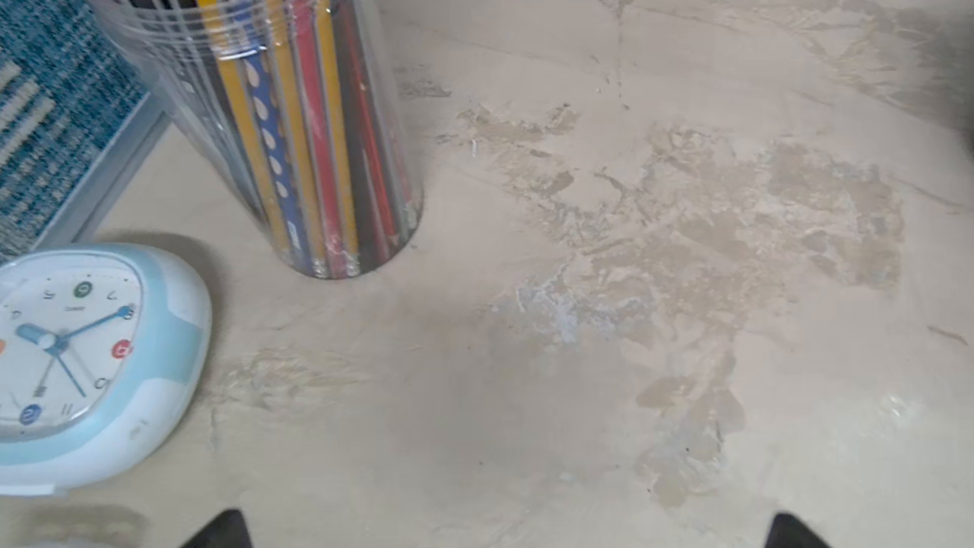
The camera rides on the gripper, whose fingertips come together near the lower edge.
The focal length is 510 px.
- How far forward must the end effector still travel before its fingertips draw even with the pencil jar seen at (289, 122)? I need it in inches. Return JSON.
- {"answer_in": 3.9}
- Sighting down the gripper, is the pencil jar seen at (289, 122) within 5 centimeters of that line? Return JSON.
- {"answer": false}
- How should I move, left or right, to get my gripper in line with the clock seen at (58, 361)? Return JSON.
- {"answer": "left"}
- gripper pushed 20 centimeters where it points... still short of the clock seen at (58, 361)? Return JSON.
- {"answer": false}
